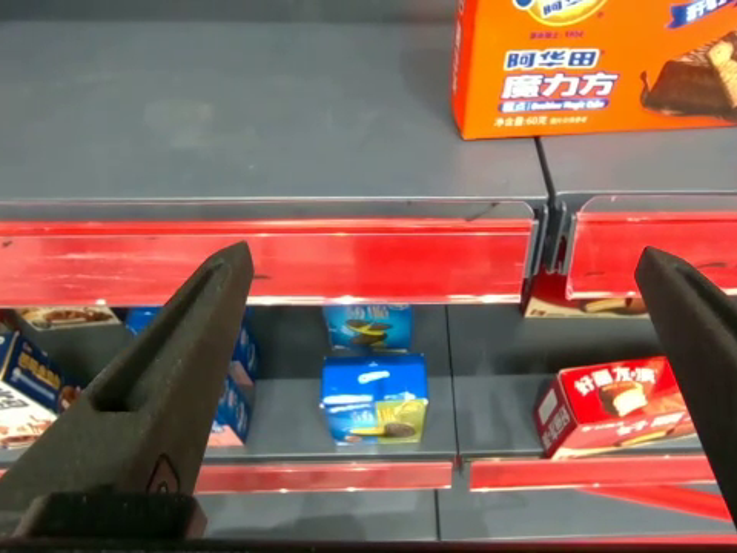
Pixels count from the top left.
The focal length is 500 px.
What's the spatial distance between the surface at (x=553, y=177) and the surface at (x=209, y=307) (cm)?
about 17.1 cm

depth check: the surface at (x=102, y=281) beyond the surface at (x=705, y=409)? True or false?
true

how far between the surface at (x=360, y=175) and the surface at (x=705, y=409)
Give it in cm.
about 16.7 cm

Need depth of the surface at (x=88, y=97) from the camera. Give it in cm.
about 26.6 cm

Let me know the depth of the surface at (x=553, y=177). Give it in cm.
about 21.8 cm

